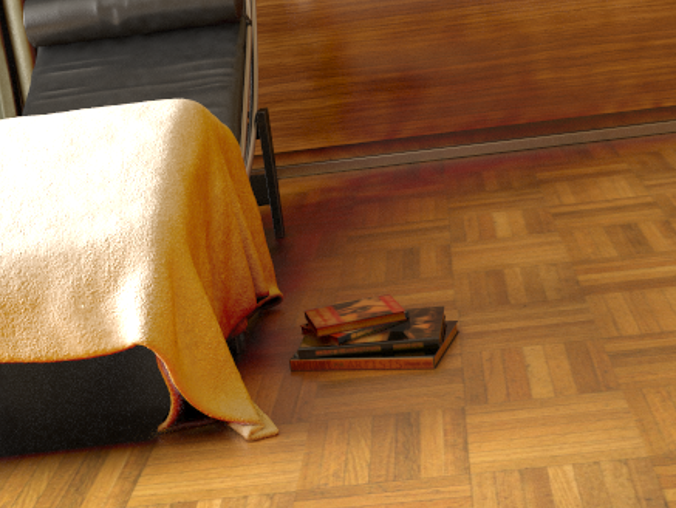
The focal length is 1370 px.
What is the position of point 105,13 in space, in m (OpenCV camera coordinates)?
(-0.60, -0.62, 3.47)

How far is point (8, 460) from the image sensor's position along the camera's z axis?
2.36 m

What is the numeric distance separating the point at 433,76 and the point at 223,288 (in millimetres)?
1804

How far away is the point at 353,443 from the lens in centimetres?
224

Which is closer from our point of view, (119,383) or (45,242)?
(45,242)

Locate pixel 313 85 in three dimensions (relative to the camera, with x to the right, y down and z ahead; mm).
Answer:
(-78, -526, 4264)

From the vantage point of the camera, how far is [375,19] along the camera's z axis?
4198 mm

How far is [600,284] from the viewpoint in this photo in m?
2.87

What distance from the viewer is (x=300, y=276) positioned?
3.22m

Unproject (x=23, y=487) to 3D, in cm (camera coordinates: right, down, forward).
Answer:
(-50, 37, 225)

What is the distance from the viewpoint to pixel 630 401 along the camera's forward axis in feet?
7.39

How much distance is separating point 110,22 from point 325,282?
93cm

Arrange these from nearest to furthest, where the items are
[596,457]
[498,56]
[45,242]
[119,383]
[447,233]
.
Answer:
[596,457]
[45,242]
[119,383]
[447,233]
[498,56]

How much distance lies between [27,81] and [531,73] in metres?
1.61

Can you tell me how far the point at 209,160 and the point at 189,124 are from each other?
9cm

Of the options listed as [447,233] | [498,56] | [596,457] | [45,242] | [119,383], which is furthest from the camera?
[498,56]

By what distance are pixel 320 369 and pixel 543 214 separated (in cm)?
110

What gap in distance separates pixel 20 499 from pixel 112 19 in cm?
161

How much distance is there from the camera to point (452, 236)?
11.1 feet

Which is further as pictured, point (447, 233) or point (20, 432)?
point (447, 233)

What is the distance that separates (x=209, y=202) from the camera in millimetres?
2587

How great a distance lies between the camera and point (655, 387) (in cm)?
229

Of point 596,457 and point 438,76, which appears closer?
point 596,457
